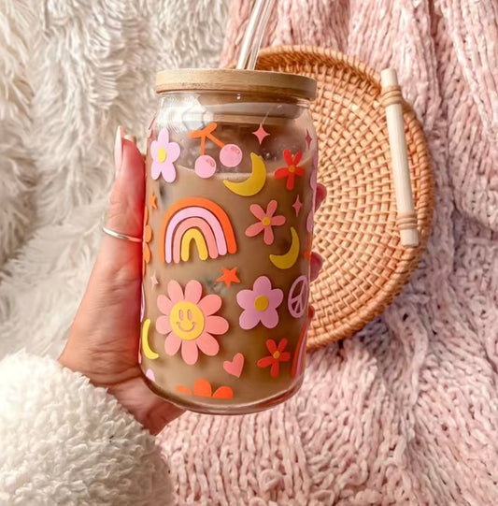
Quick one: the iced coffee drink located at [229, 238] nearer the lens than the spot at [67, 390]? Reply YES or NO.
YES.
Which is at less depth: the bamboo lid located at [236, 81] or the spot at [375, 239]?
The bamboo lid located at [236, 81].
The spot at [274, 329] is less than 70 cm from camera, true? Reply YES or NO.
YES.
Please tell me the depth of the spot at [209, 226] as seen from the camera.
43.9 cm.
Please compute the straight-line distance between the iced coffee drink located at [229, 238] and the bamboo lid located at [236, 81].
6.6 cm.
